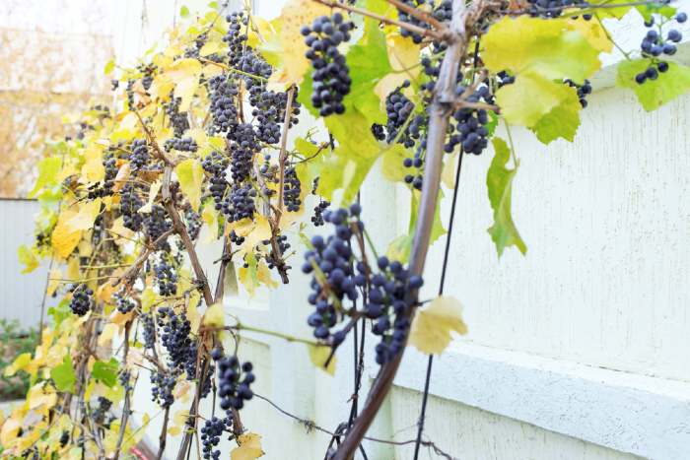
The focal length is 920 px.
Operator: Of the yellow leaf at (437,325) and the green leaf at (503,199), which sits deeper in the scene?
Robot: the green leaf
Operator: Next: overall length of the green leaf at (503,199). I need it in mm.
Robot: approx. 131mm
